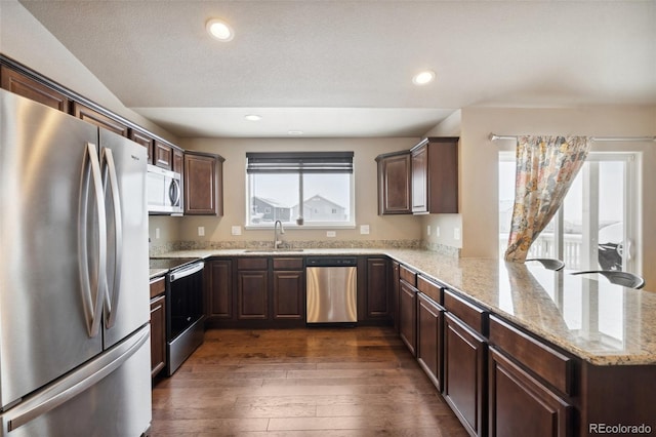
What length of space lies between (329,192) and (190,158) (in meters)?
1.86

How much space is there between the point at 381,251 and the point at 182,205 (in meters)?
2.45

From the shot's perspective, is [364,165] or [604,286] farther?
[364,165]

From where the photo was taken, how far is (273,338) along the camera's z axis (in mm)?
3174

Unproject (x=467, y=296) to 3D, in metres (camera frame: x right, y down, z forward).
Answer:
(0.79, 0.44, 1.60)

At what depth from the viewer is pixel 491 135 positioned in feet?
9.32

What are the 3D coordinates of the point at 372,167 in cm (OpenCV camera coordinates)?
(64, -72, 405)

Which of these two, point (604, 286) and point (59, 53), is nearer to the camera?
point (604, 286)

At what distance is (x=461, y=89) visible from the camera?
259cm

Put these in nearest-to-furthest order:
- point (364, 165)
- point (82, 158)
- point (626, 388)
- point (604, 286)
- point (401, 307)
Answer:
point (626, 388) < point (82, 158) < point (604, 286) < point (401, 307) < point (364, 165)

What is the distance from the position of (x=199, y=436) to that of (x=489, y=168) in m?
3.24

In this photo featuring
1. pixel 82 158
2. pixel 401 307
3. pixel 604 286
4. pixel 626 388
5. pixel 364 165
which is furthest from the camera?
pixel 364 165

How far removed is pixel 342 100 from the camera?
273 centimetres

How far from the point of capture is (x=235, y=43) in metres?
2.10

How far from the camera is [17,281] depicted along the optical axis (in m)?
1.02

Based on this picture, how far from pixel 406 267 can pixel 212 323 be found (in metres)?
2.38

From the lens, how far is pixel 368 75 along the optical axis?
2.41 m

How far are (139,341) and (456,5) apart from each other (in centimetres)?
284

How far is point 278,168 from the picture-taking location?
4.02 m

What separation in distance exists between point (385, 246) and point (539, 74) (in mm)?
2481

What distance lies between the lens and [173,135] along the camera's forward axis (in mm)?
3781

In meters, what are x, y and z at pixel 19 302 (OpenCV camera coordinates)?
(-1.11, 0.30, 1.03)

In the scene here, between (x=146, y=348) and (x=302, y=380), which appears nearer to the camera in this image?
(x=146, y=348)
